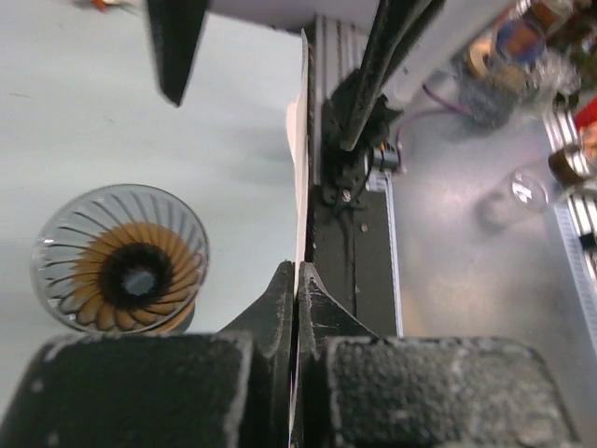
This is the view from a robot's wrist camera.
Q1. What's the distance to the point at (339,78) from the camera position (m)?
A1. 0.654 m, roughly.

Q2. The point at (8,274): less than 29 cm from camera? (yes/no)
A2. no

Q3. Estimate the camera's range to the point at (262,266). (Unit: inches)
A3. It's roughly 18.9 in from the lens.

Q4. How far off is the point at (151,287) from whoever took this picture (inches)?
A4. The point at (151,287) sits about 12.2 in away.

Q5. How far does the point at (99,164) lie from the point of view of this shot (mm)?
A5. Somewhere near 474 mm.

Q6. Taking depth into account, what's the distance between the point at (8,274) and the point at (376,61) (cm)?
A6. About 45.5 cm, straight-line.

